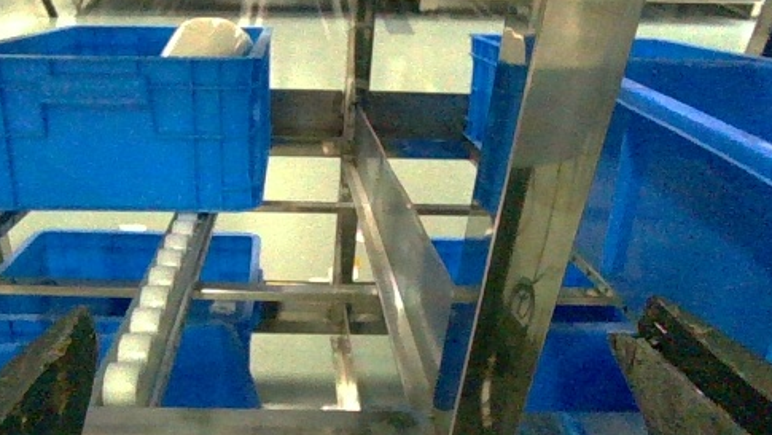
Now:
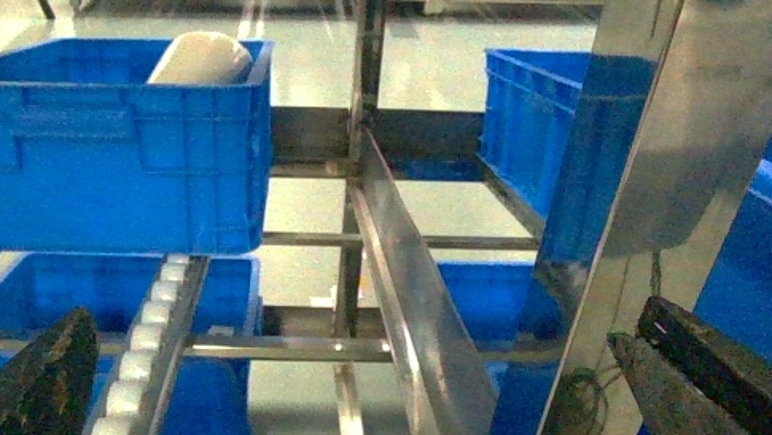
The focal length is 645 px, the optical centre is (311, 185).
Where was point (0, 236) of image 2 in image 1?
[27, 196]
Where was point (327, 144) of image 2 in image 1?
[322, 125]
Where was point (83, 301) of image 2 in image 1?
[94, 274]
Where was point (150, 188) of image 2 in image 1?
[162, 152]
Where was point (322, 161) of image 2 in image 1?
[318, 141]
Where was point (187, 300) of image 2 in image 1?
[195, 251]
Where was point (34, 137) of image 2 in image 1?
[58, 105]
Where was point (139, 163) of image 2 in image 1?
[152, 129]
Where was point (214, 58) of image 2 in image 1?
[217, 42]
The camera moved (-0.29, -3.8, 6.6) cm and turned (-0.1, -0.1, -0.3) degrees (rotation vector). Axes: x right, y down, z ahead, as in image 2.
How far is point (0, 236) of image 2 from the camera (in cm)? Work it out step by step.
Same point in image 1: (27, 196)
Lens distortion: small
Corrected for the turn = (27, 196) rotated by (0.1, 0.1, 0.3) degrees = (28, 193)
Disparity in y = 193 - 236 = -43 px
Pixels from centre = 193 - 185 = 8 px
Depth = (focal length * move down - pixels from centre * move ahead) / disparity = (645 * (-3.8) - 8 * 6.6) / (-43) = (-2451 - 52.8) / (-43) = -2503.8 / (-43) = 58.2 cm
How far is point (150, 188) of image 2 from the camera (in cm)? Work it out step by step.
Same point in image 1: (162, 152)
Lens distortion: small
Corrected for the turn = (162, 152) rotated by (0.1, 0.1, 0.3) degrees = (163, 150)
Disparity in y = 150 - 188 = -38 px
Pixels from centre = 150 - 185 = -35 px
Depth = (focal length * move down - pixels from centre * move ahead) / disparity = (645 * (-3.8) - (-35) * 6.6) / (-38) = (-2451 - (-231)) / (-38) = -2220 / (-38) = 58.4 cm
